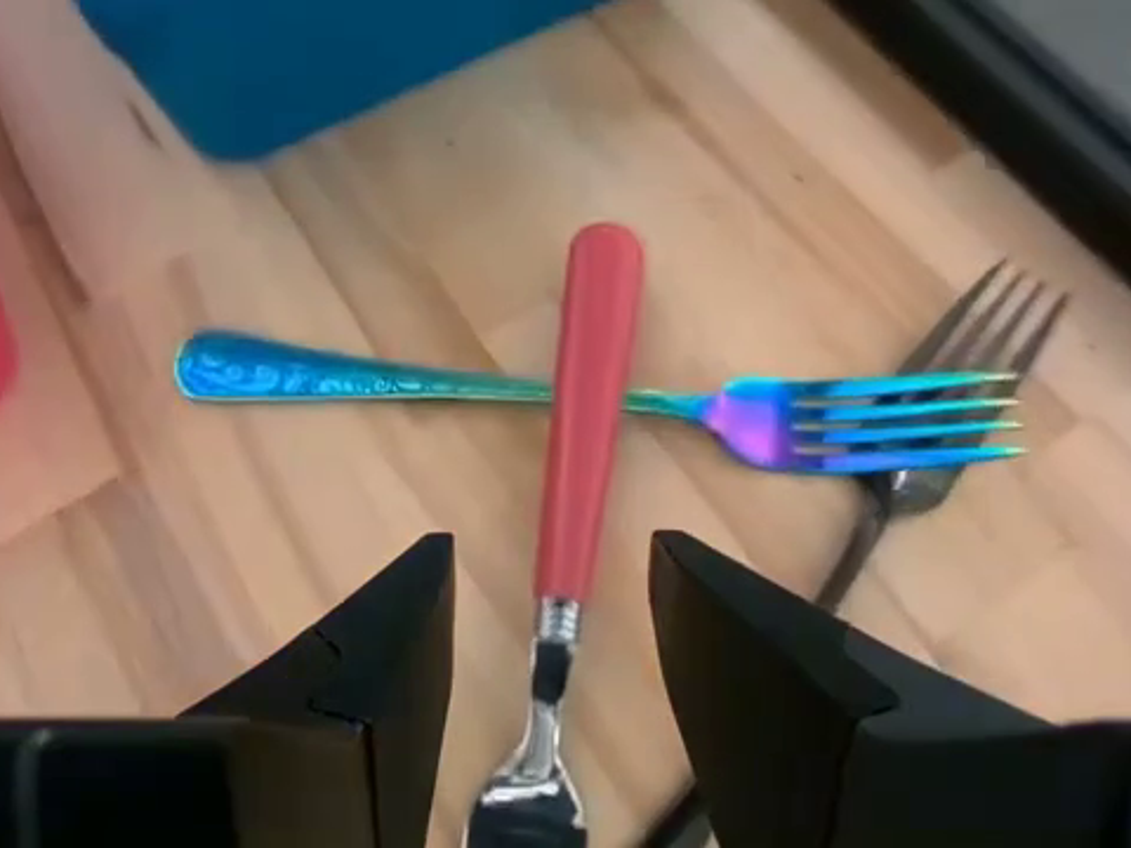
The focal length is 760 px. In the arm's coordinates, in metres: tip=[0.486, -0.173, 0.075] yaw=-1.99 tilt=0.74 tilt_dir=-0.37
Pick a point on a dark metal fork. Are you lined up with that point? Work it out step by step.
Dark metal fork: at (955, 330)
Where the gripper would land, going straight down: (548, 623)
Error right in the image ≈ 0.109 m
Error up in the image ≈ 0.075 m
Image right, in the arm's axes = (cos(yaw), sin(yaw)) = (cos(-1.99), sin(-1.99)) = (-0.407, -0.913)
Image up, in the arm's axes = (-sin(yaw), cos(yaw)) = (0.913, -0.407)
Move = error right × image right + error up × image up = 0.109 × (-0.407, -0.913) + 0.075 × (0.913, -0.407) = (0.024, -0.130) m
Target = tip + move = (0.486, -0.173) + (0.024, -0.130) = (0.510, -0.303) m
Distance to move = √(0.024² + (-0.130)²) = 0.132 m
Lined up (within 0.02 m)? 0.132 ≥ 0.02, so no
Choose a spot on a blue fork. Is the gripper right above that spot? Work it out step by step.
Blue fork: at (448, 380)
Where the gripper would land, going straight down: (548, 623)
Error right in the image ≈ -0.024 m
Error up in the image ≈ 0.061 m
Image right, in the arm's axes = (cos(yaw), sin(yaw)) = (cos(-1.99), sin(-1.99)) = (-0.407, -0.913)
Image up, in the arm's axes = (-sin(yaw), cos(yaw)) = (0.913, -0.407)
Move = error right × image right + error up × image up = -0.024 × (-0.407, -0.913) + 0.061 × (0.913, -0.407) = (0.065, -0.003) m
Target = tip + move = (0.486, -0.173) + (0.065, -0.003) = (0.551, -0.176) m
Distance to move = √(0.065² + (-0.003)²) = 0.065 m
Lined up (within 0.02 m)? 0.065 ≥ 0.02, so no
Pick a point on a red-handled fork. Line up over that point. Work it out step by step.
Red-handled fork: at (578, 420)
Where the gripper would land, going straight down: (548, 623)
Error right in the image ≈ 0.009 m
Error up in the image ≈ 0.047 m
Image right, in the arm's axes = (cos(yaw), sin(yaw)) = (cos(-1.99), sin(-1.99)) = (-0.407, -0.913)
Image up, in the arm's axes = (-sin(yaw), cos(yaw)) = (0.913, -0.407)
Move = error right × image right + error up × image up = 0.009 × (-0.407, -0.913) + 0.047 × (0.913, -0.407) = (0.039, -0.027) m
Target = tip + move = (0.486, -0.173) + (0.039, -0.027) = (0.525, -0.200) m
Distance to move = √(0.039² + (-0.027)²) = 0.047 m
Lined up already (within 0.02 m)? 0.047 ≥ 0.02, so no
